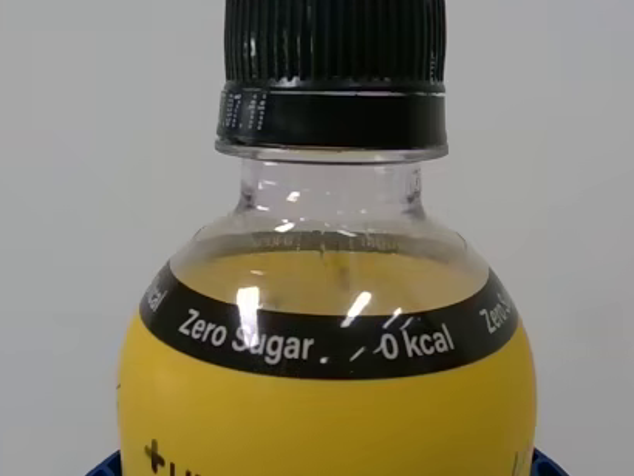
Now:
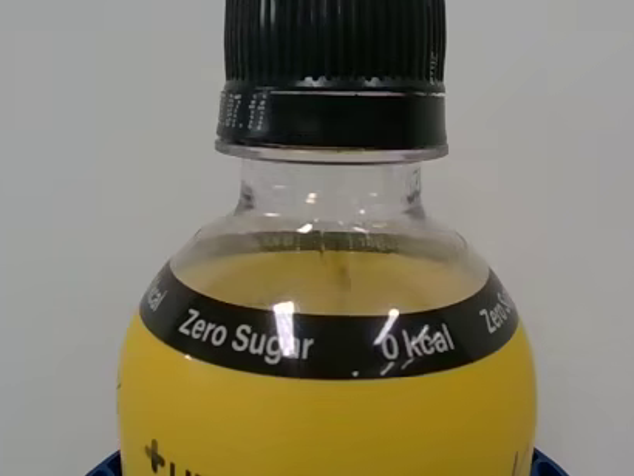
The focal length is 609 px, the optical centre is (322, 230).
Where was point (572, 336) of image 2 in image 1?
[618, 372]
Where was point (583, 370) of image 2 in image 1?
[629, 389]
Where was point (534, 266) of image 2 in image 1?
[588, 337]
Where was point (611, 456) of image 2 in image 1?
out of view
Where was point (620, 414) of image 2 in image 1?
out of view
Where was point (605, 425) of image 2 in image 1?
out of view
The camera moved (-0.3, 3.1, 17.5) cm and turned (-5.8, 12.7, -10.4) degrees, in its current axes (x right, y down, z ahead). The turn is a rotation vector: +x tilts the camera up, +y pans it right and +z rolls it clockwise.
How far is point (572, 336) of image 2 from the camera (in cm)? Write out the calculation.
In image 1: (618, 372)
Lens distortion: small
Corrected for the turn = (618, 372) rotated by (5.8, -12.7, 10.4) degrees = (440, 335)
Parallax in x = 440 - 572 = -132 px
Pixels from centre = 440 - 322 = 118 px
Depth = (focal length × move right - pixels from centre × move ahead) / parallax = (609 × (-0.3) - 118 × 17.5) / (-132) = (-182.7 - 2065) / (-132) = -2247.7 / (-132) = 17.0 cm
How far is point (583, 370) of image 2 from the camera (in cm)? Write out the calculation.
In image 1: (629, 389)
Lens distortion: small
Corrected for the turn = (629, 389) rotated by (5.8, -12.7, 10.4) degrees = (446, 351)
Parallax in x = 446 - 583 = -137 px
Pixels from centre = 446 - 322 = 124 px
Depth = (focal length × move right - pixels from centre × move ahead) / parallax = (609 × (-0.3) - 124 × 17.5) / (-137) = (-182.7 - 2170) / (-137) = -2352.7 / (-137) = 17.2 cm
